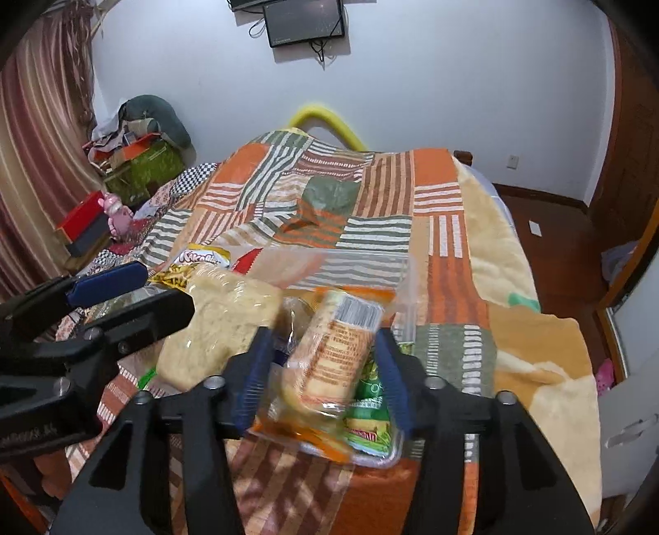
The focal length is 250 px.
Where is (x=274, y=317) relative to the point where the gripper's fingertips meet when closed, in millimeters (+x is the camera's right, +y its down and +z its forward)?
(-29, -11, 16)

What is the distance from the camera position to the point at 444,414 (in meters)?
0.061

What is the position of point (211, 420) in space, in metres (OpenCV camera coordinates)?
(-0.032, 0.042, 0.059)

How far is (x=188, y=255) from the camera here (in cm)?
23.2

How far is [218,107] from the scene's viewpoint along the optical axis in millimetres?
1233

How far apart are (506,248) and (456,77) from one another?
3.999ft

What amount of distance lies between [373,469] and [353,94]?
1.488 m

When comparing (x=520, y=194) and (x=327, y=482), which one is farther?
(x=520, y=194)

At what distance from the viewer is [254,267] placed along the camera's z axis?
0.216 meters

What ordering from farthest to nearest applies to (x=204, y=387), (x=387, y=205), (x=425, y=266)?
(x=387, y=205) > (x=425, y=266) > (x=204, y=387)

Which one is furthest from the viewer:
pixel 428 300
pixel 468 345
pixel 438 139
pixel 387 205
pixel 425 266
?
pixel 438 139

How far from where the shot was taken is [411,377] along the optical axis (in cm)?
8.0

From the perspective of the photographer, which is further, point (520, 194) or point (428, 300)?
point (520, 194)

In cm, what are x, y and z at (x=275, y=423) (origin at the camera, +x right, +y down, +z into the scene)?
(-2.4, 7.8, 11.4)

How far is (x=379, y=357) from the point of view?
0.107 m

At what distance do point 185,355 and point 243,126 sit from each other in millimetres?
1595

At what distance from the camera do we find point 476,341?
0.605 ft

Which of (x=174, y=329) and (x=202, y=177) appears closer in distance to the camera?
(x=174, y=329)

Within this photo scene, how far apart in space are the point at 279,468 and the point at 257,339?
128 mm

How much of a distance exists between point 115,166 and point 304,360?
1698 millimetres

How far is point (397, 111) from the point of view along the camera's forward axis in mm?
1149

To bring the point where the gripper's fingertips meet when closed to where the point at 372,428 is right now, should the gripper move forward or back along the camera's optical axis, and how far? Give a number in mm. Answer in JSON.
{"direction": "back", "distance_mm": 21}

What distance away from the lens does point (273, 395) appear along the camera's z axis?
120mm

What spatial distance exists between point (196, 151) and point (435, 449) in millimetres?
1912

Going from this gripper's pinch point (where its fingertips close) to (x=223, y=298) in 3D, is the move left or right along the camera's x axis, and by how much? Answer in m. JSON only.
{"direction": "left", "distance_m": 0.060}

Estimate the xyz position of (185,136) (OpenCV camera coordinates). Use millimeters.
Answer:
(-897, -899, 1320)

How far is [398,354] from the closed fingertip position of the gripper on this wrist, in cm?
4.5
